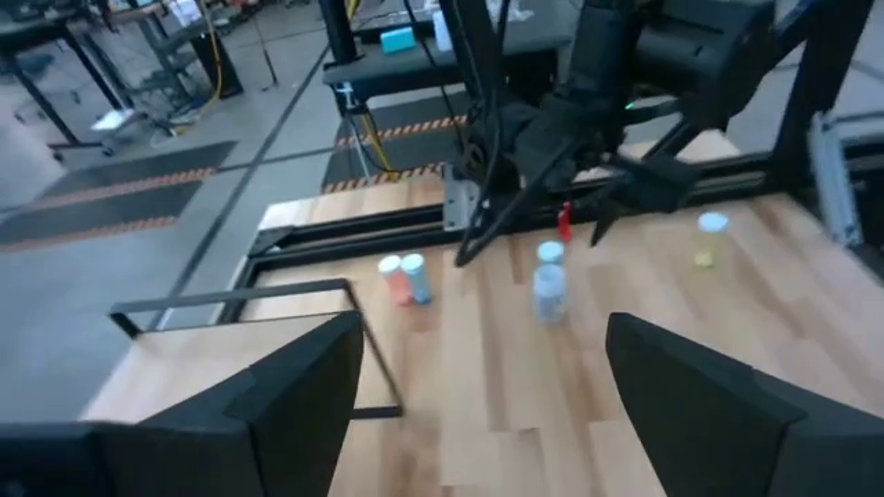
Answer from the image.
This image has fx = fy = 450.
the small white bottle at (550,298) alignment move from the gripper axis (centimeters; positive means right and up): 9.6, -14.6
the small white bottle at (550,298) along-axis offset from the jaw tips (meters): 0.320
